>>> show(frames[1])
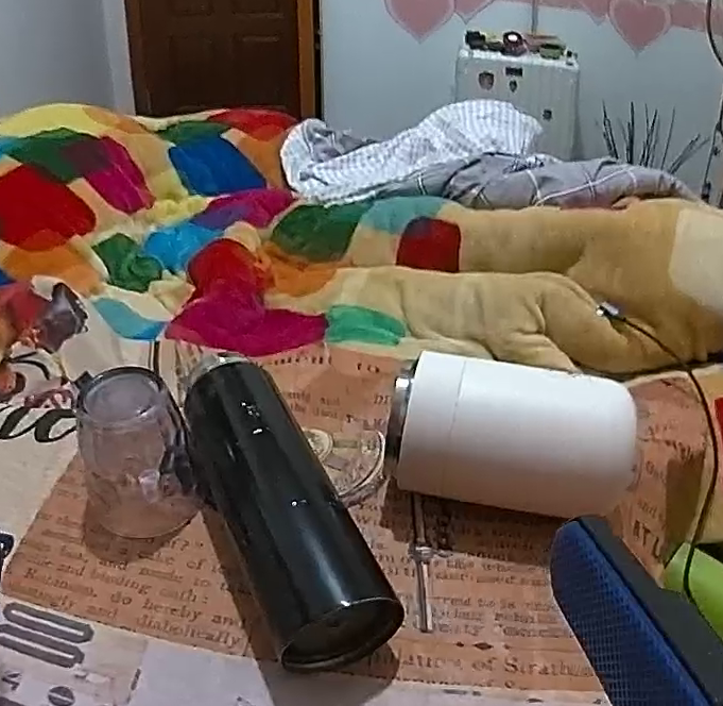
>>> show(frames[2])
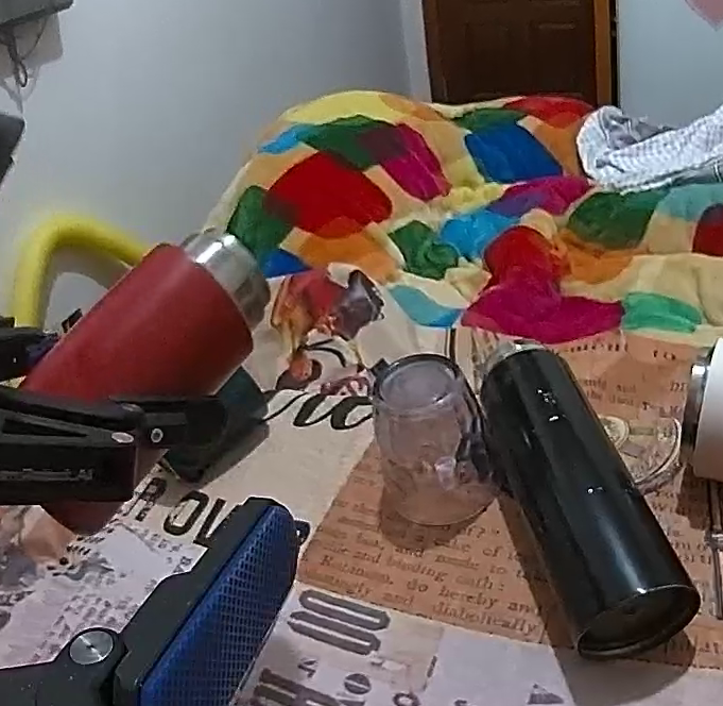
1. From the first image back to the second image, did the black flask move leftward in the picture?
no
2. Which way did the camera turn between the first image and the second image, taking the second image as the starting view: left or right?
right
